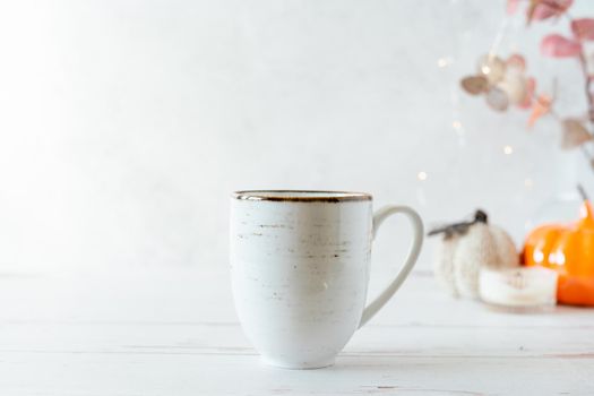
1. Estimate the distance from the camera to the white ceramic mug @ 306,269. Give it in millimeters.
I'd estimate 684 mm.
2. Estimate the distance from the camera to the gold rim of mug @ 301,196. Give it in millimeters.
I'd estimate 727 mm.
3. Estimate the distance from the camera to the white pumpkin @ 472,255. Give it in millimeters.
I'd estimate 919 mm.
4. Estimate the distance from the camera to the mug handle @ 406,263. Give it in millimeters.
I'd estimate 742 mm.
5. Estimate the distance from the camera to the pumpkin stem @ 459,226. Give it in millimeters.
I'd estimate 935 mm.
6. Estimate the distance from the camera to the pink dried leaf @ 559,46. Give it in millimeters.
I'd estimate 1061 mm.
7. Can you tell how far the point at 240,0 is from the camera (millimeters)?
1108 mm, roughly.
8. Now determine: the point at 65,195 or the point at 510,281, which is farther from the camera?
It's the point at 65,195.
